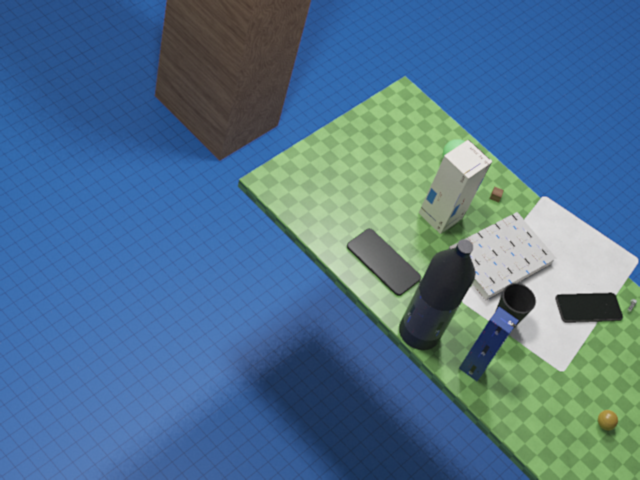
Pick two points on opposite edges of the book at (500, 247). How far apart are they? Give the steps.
True size ≈ 13.9 cm
Opposite edges: (489, 226), (519, 281)
Size in pixels = √((519 − 489)² + (281 − 226)²) = 63 px
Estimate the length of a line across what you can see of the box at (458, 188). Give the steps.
True size ≈ 9.4 cm
Opposite edges: (435, 176), (473, 196)
Size in pixels = √((473 − 435)² + (196 − 176)²) = 43 px
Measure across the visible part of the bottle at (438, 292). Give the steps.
True size ≈ 8.4 cm
Opposite edges: (420, 283), (459, 304)
Size in pixels = √((459 − 420)² + (304 − 283)²) = 44 px
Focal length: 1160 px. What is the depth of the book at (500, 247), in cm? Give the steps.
Distance = focal length × true size ÷ size in pixels = 1160 × 13.9 ÷ 63 = 255.9 cm
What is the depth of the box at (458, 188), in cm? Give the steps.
Distance = focal length × true size ÷ size in pixels = 1160 × 9.4 ÷ 43 = 253.6 cm
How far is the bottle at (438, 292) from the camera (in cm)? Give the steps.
Distance = focal length × true size ÷ size in pixels = 1160 × 8.4 ÷ 44 = 221.5 cm
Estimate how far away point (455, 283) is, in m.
2.117
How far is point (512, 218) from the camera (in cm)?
251.8
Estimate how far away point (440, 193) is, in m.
2.414
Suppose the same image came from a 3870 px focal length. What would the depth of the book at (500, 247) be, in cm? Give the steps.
Distance = focal length × true size ÷ size in pixels = 3870 × 13.9 ÷ 63 = 853.9 cm
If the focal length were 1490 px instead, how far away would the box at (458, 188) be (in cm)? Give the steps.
Distance = focal length × true size ÷ size in pixels = 1490 × 9.4 ÷ 43 = 325.7 cm
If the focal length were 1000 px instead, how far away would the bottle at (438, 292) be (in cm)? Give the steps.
Distance = focal length × true size ÷ size in pixels = 1000 × 8.4 ÷ 44 = 190.9 cm
